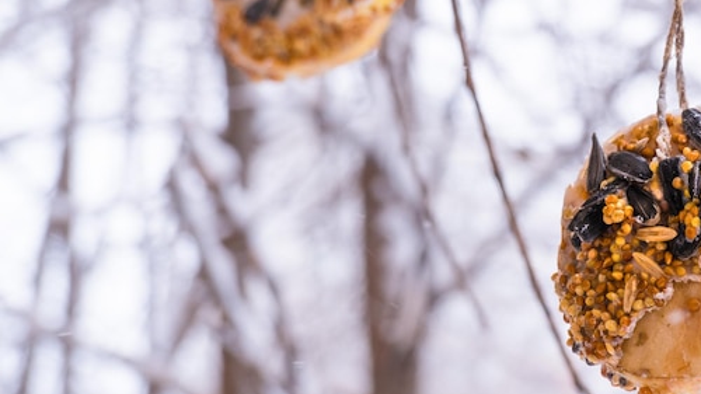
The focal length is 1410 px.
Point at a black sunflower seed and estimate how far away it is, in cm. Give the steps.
Location: (596, 166)
Opposite edges: (593, 192), (596, 133)
Span in the image = sqrt((596 - 593)^2 + (192 - 133)^2) = 59 px
Actual span: about 1.2 cm
Distance from the camera = focal length * actual span / span in the image = 1410 * 1.2 / 59 = 28.7 cm
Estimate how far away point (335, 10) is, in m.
0.30
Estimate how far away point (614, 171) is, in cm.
28.4
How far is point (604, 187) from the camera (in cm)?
28.3
